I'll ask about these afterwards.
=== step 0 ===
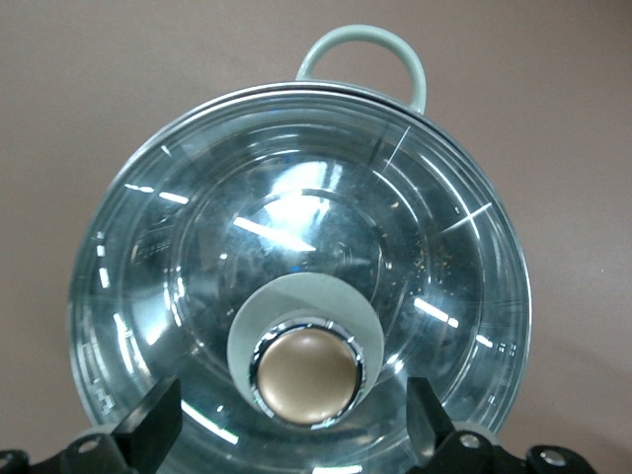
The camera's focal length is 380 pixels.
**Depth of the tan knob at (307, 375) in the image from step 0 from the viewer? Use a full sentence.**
The tan knob at (307, 375) in the image from step 0 appears at a camera distance of 0.142m.

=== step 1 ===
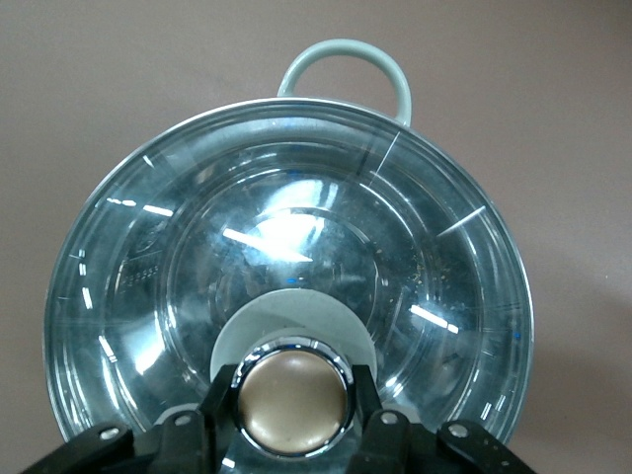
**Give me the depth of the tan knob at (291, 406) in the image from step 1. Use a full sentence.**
Measured from the camera, the tan knob at (291, 406) in the image from step 1 is 0.133m away.

